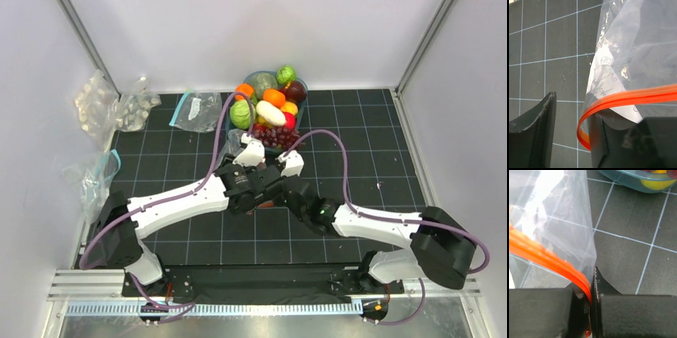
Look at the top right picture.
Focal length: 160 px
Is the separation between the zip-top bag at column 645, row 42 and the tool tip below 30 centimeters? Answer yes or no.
yes
